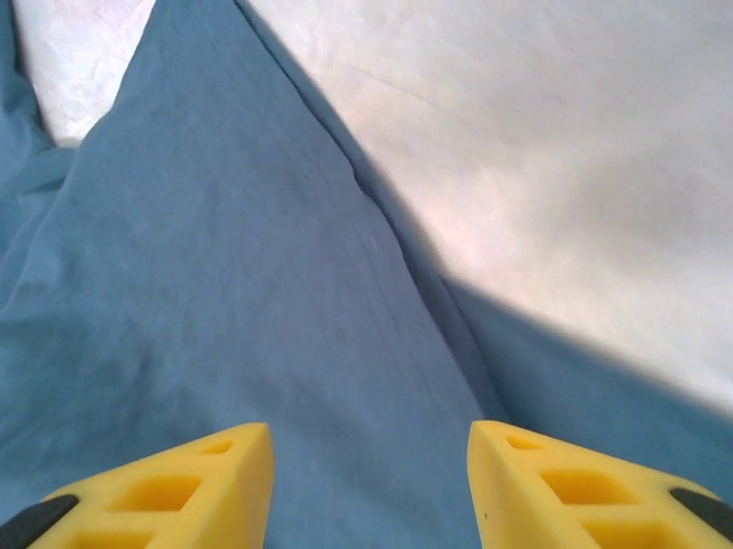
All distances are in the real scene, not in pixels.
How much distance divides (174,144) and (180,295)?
0.07 metres

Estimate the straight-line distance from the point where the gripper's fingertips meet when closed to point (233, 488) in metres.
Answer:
0.03

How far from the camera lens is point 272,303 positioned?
17.9cm

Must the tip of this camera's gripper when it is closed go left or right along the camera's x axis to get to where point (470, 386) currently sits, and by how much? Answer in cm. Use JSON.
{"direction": "right", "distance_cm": 3.4}

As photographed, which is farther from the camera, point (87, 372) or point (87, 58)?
point (87, 58)

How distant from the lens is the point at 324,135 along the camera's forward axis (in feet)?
0.54

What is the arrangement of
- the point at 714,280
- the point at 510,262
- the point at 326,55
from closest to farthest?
the point at 714,280, the point at 510,262, the point at 326,55

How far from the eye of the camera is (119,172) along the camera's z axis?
21.7 centimetres

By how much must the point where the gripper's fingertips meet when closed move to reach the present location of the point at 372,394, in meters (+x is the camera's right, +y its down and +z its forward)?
(0.003, 0.007, 0.068)

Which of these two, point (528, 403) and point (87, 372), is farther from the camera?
point (87, 372)

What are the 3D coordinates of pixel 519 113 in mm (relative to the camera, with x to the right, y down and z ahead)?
(47, -48, 132)

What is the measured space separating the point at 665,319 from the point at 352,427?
10.6cm

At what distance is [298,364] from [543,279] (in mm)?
94

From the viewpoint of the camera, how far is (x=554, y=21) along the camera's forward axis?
0.405 ft

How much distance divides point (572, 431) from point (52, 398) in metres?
0.21

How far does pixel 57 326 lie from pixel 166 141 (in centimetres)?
10.0

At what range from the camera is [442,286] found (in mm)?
150

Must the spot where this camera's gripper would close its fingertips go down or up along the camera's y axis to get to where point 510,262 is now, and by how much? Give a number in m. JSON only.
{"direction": "up", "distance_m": 0.039}

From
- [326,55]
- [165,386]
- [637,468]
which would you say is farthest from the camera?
[165,386]

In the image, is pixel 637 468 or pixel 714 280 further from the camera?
pixel 714 280

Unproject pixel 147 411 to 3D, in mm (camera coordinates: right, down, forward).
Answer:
(-93, 59, 194)

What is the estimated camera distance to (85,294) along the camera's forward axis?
0.694 ft

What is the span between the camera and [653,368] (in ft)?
0.41

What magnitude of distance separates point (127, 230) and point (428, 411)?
0.16 m

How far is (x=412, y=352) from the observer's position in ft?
0.51

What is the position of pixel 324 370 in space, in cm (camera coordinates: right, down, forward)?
(-1.4, 3.5, 16.9)

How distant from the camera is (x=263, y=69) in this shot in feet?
0.57
